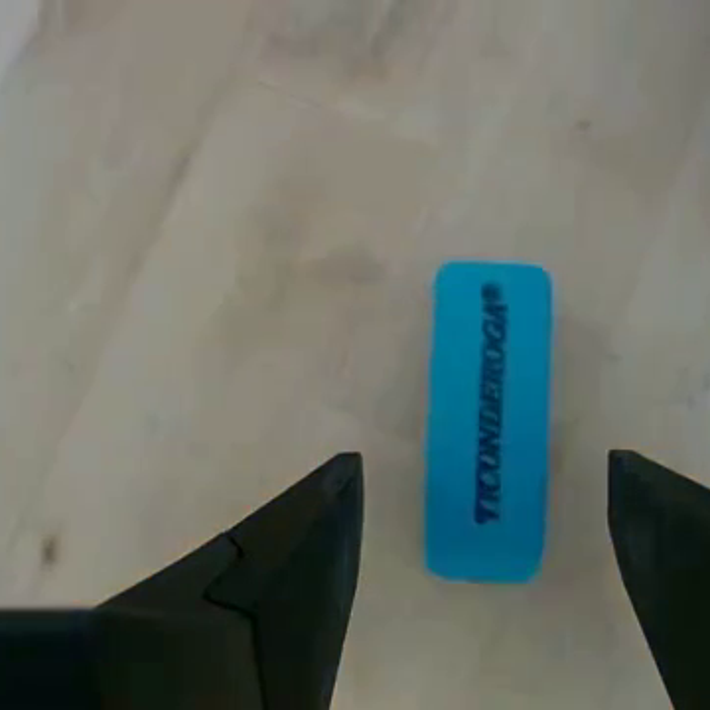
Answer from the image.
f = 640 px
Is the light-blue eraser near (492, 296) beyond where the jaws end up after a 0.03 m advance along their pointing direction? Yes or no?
no

